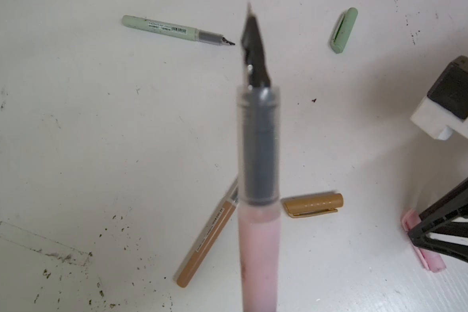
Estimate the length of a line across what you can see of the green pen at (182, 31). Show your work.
Real span ≈ 11.9 cm
Opposite edges: (122, 20), (230, 41)
Span in the image = √((230 − 122)² + (41 − 20)²) = 110 px
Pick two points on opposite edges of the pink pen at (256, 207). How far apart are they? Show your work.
Real span ≈ 1.2 cm
Opposite edges: (237, 207), (280, 207)
Span in the image = 280 − 237 = 43 px
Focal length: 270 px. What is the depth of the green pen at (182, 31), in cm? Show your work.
Depth = focal length × real span / span in the image = 270 × 11.9 / 110 = 29.2 cm
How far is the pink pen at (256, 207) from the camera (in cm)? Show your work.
Depth = focal length × real span / span in the image = 270 × 1.2 / 43 = 7.5 cm
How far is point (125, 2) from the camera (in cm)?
29.9
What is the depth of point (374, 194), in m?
0.267
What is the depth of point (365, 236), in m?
0.255
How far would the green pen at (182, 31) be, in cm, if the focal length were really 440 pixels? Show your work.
Depth = focal length × real span / span in the image = 440 × 11.9 / 110 = 47.6 cm
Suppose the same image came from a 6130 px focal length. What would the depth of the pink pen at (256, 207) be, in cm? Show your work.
Depth = focal length × real span / span in the image = 6130 × 1.2 / 43 = 171.1 cm
